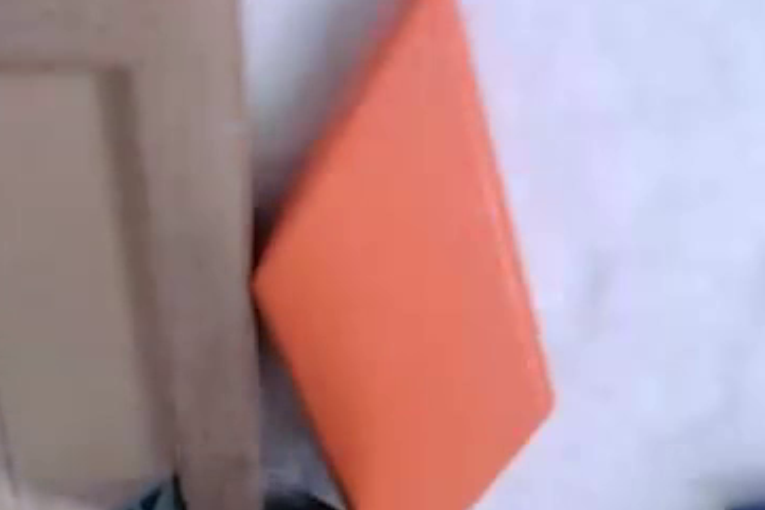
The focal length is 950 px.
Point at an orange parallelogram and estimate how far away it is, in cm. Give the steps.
Position in the image: (397, 303)
Opposite edges: (254, 295), (513, 232)
Span in the image = √((513 - 254)² + (295 - 232)²) = 267 px
Real span ≈ 2.5 cm
Depth = focal length · real span / span in the image = 950 · 2.5 / 267 = 8.9 cm
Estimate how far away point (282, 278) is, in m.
0.090
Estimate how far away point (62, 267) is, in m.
0.111
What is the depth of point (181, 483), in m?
0.126
